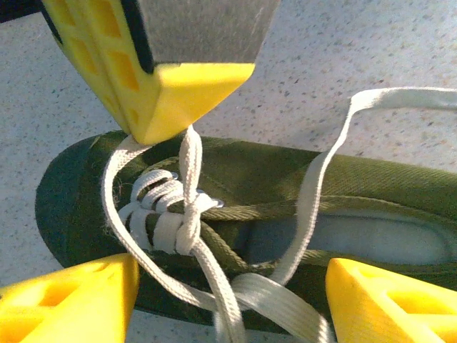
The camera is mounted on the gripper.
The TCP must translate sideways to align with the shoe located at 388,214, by 2.5 inches to the right.
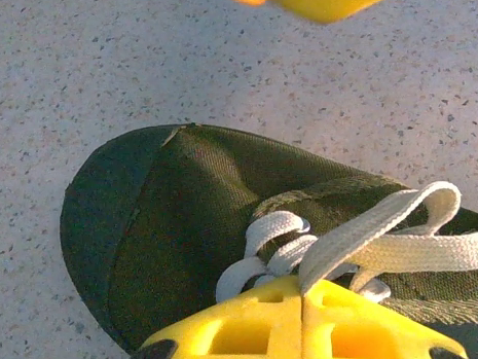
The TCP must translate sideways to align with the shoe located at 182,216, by 1.8 inches to the left.
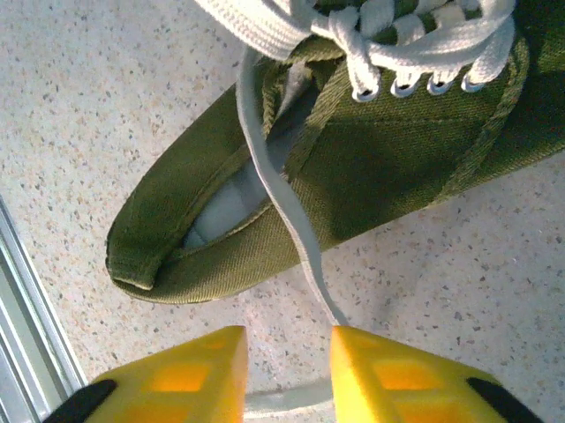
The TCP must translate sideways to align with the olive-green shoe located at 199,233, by 1.5 inches to the left.
